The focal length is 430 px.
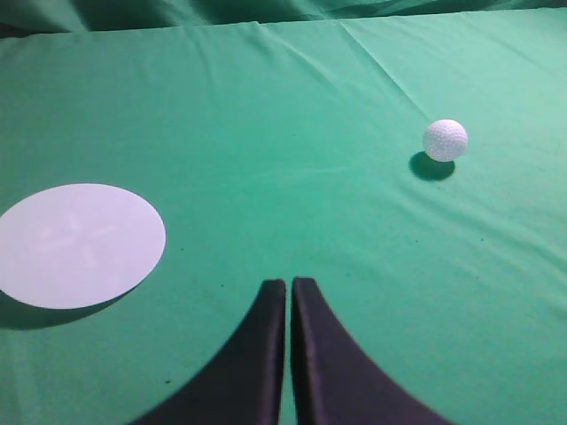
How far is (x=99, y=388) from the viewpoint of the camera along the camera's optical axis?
247 mm

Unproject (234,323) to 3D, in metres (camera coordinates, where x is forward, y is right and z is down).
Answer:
(0.282, -0.032, 0.082)

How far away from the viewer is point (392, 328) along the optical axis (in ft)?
0.937

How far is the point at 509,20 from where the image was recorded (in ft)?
2.409

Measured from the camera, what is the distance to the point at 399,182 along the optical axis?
1.308 ft

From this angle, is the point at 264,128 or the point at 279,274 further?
the point at 264,128

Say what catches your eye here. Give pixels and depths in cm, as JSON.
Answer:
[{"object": "flat pale round plate", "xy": [78, 245], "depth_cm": 31.4}]

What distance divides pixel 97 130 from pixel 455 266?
351 millimetres

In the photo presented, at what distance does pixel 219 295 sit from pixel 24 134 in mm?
272

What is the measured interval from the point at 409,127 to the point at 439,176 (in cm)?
8.4

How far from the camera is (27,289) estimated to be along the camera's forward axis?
0.925 feet

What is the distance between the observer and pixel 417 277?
0.318 m

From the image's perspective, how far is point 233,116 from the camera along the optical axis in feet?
1.535

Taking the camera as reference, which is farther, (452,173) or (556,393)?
(452,173)

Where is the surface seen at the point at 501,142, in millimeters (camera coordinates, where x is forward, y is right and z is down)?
(456, 227, -56)

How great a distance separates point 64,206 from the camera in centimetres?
33.7

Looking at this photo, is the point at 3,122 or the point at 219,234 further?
the point at 3,122

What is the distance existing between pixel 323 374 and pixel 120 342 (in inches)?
9.04
